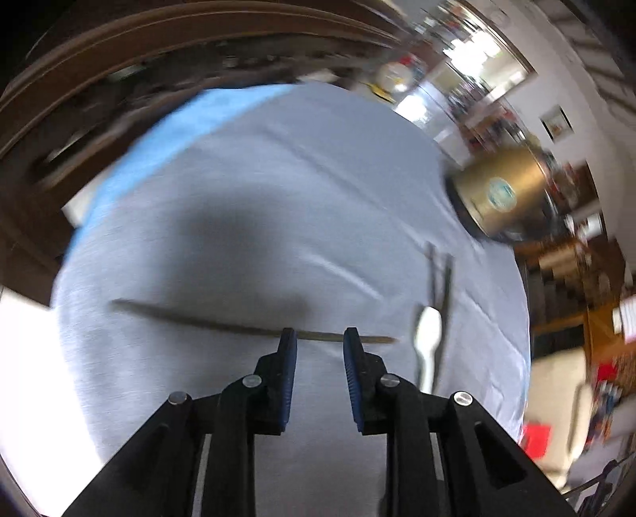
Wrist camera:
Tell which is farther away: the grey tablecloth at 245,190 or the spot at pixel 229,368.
the grey tablecloth at 245,190
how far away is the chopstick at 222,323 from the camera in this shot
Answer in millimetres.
about 160 mm
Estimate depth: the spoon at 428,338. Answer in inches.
about 9.5 in
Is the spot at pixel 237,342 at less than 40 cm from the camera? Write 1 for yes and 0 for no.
1
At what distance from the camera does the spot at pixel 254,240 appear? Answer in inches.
about 7.5 in
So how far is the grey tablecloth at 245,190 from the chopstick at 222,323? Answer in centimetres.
about 11.5 cm
